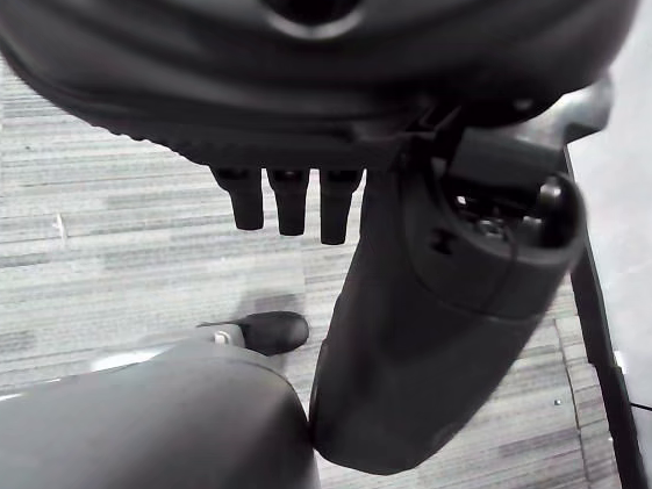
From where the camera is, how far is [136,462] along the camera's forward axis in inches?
3.41

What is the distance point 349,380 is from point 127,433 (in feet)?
0.21

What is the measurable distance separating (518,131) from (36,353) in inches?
27.93

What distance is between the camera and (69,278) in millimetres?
570

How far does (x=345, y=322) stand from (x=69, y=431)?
0.09m

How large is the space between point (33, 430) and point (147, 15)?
0.386 ft

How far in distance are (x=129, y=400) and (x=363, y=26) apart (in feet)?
0.41

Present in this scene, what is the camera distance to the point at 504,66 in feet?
0.14

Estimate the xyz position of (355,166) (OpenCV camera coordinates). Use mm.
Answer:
(6, -15, 68)

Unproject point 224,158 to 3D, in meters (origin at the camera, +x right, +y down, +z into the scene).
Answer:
(-0.022, -0.018, 0.075)

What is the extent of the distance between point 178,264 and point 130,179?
6.79 inches

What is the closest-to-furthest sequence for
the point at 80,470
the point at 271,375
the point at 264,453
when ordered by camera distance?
the point at 80,470 < the point at 264,453 < the point at 271,375

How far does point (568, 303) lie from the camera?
703mm

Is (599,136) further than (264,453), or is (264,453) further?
(599,136)

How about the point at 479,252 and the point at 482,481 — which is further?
the point at 482,481

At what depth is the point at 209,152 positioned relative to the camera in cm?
7.3

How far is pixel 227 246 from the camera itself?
0.62 m

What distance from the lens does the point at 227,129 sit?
0.196 ft

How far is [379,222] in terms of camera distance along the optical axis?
67 millimetres

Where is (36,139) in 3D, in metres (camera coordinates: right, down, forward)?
(-0.494, -0.179, 0.601)

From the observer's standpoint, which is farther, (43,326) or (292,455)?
(43,326)

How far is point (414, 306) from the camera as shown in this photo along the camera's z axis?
0.204 feet

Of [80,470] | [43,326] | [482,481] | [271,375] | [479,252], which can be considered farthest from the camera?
[482,481]
